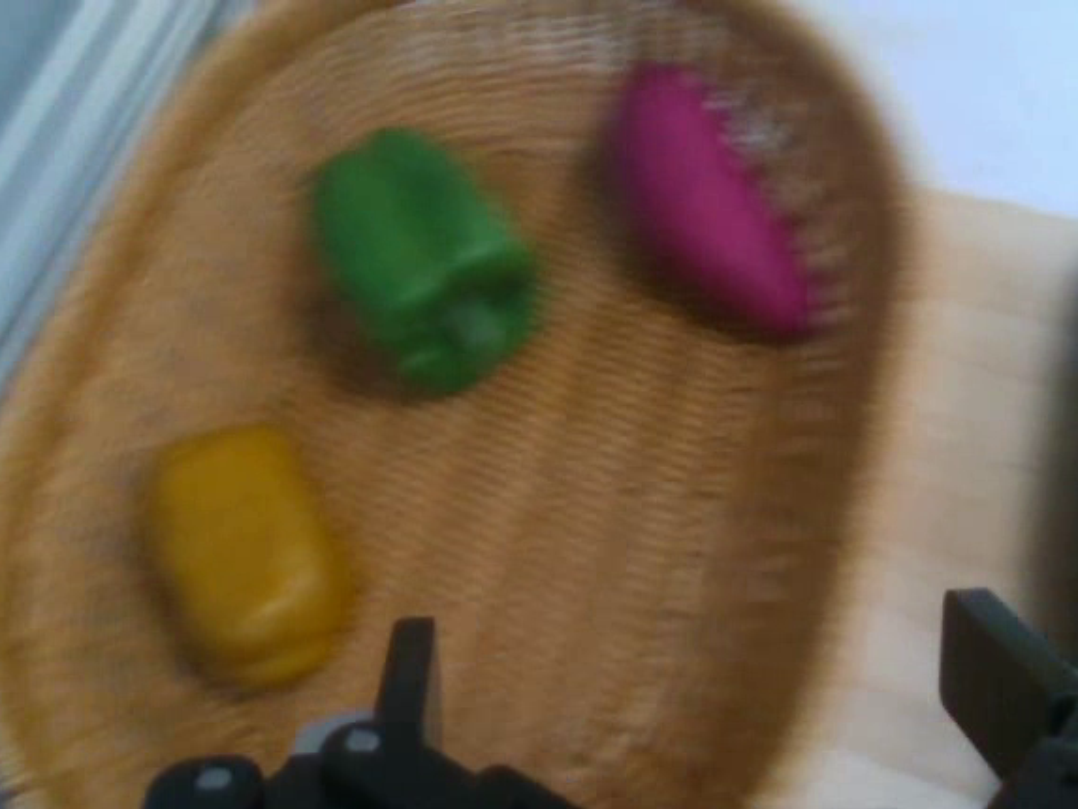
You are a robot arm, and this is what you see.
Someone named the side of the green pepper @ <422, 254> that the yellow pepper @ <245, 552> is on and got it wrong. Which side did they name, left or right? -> Right
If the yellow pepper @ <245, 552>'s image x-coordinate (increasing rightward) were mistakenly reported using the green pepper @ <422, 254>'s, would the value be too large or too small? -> Too large
